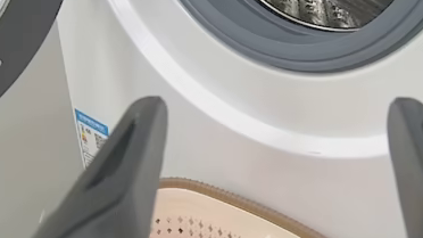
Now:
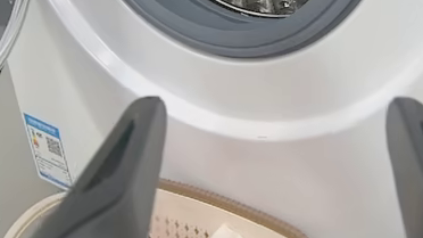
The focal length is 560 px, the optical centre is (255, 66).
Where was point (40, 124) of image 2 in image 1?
[89, 121]
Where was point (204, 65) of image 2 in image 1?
[258, 75]
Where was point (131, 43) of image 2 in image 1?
[186, 48]
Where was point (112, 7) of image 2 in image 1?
[170, 11]
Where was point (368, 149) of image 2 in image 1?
out of view
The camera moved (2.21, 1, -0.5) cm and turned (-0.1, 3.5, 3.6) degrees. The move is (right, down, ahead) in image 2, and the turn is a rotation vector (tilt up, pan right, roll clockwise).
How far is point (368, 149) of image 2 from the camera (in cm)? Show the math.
In image 1: out of view, so can't triangulate
Depth ≈ 48.1 cm
